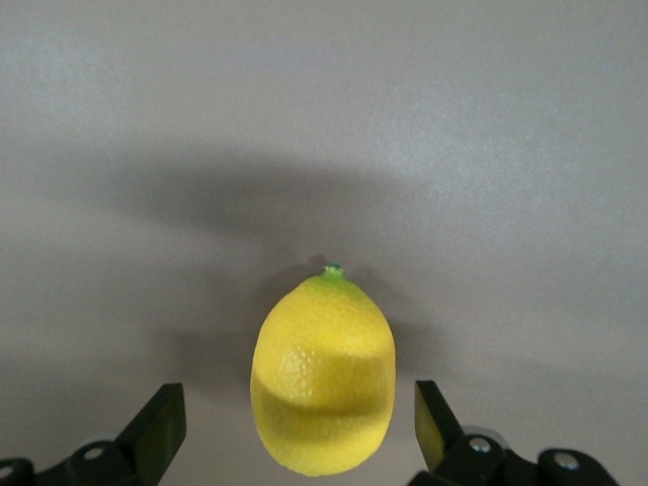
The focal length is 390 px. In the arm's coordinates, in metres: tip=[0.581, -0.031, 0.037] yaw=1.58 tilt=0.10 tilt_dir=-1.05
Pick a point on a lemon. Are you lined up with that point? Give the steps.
Lemon: pixel (325, 371)
Spot straight below the gripper: (300, 387)
Offset right in the image ≈ 0.013 m
Offset up in the image ≈ 0.021 m
Image right, in the arm's axes = (cos(yaw), sin(yaw)) = (cos(1.58), sin(1.58)) = (-0.009, 1.000)
Image up, in the arm's axes = (-sin(yaw), cos(yaw)) = (-1.000, -0.009)
Move = offset right · image right + offset up · image up = 0.013 · (-0.009, 1.000) + 0.021 · (-1.000, -0.009) = (-0.021, 0.013) m
Target = tip + move = (0.581, -0.031) + (-0.021, 0.013) = (0.560, -0.018) m
Length of the move = √((-0.021)² + 0.013²) = 0.025 m
Lined up (within 0.02 m)? 0.025 ≥ 0.02, so no
